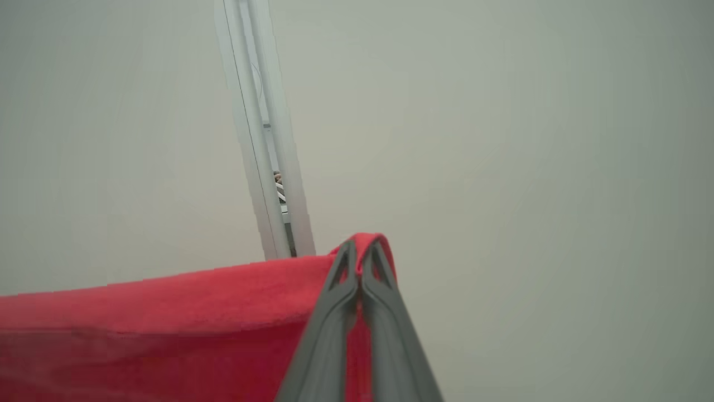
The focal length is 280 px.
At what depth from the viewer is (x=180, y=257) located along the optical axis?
0.439m

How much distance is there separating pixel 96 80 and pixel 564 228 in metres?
0.735

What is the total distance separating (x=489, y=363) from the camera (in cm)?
40.4

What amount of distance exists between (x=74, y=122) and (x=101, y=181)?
4.21 inches

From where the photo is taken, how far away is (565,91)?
0.351 meters

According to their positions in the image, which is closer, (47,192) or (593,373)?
(593,373)

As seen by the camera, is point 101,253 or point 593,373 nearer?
point 593,373

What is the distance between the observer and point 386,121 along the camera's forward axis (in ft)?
1.277

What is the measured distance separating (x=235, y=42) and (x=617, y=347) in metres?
0.701

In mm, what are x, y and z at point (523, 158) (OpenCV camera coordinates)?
(228, -88, 369)

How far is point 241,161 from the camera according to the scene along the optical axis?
417mm

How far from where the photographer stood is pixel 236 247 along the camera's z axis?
43.0cm

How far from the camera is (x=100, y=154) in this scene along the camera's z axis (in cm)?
43.6

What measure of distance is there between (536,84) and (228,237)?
19.21 inches

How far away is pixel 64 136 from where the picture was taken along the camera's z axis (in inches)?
17.22

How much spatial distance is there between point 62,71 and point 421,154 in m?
0.563

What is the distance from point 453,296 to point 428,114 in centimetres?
26.2

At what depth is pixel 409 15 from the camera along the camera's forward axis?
0.363 m

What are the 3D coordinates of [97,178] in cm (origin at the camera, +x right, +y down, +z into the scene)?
(-42.1, -7.3, 44.0)

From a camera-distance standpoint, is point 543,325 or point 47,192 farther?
point 47,192

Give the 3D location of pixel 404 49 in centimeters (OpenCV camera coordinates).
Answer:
(6.7, -23.6, 37.1)
